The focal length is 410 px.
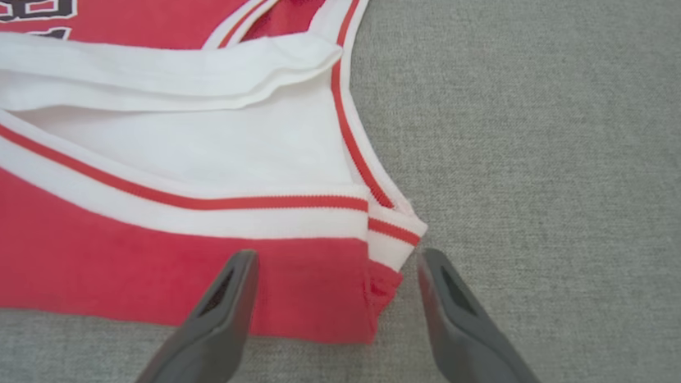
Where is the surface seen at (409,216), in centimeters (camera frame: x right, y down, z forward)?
(2.1, 0.8, 12.3)

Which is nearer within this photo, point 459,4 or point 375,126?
point 375,126

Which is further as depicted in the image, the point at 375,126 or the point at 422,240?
the point at 375,126

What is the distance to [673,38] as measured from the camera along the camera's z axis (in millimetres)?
190

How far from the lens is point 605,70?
0.174 meters

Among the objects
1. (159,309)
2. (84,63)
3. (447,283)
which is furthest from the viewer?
(84,63)

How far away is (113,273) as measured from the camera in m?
0.120

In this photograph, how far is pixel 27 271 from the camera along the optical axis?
121 millimetres

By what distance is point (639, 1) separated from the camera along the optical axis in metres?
0.206

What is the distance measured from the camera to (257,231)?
118 millimetres

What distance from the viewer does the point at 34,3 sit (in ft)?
0.642

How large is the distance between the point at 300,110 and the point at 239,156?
2.8 centimetres

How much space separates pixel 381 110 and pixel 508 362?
0.360 feet

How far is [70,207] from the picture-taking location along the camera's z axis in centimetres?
12.5

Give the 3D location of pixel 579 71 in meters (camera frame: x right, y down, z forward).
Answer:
(0.103, -0.052, 0.173)

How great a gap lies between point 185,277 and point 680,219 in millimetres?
168

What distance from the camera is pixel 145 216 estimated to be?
0.403 ft

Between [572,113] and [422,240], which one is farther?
[572,113]

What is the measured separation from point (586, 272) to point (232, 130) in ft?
0.411

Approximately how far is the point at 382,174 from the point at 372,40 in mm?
76

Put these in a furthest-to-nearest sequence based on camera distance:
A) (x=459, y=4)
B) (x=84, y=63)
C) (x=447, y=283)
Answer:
(x=459, y=4) > (x=84, y=63) > (x=447, y=283)

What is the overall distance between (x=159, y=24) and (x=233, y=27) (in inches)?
1.45

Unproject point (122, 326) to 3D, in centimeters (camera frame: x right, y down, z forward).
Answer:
(-6.5, 4.0, 11.8)
